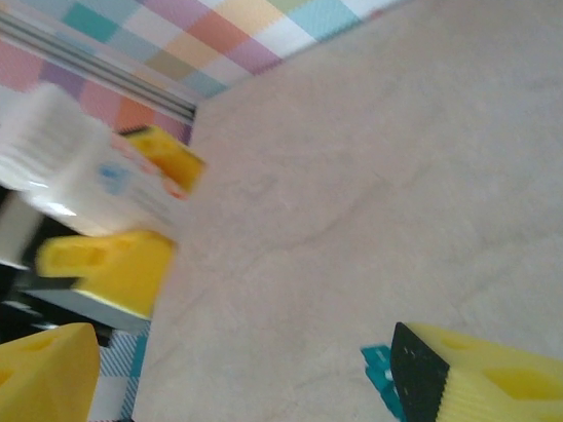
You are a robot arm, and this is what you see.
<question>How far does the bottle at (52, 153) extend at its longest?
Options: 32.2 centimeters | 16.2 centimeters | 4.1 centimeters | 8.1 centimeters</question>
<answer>8.1 centimeters</answer>
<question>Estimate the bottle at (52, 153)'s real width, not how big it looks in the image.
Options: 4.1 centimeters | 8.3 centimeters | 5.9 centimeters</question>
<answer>4.1 centimeters</answer>
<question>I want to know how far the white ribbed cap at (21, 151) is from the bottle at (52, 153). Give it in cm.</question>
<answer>1.0 centimeters</answer>
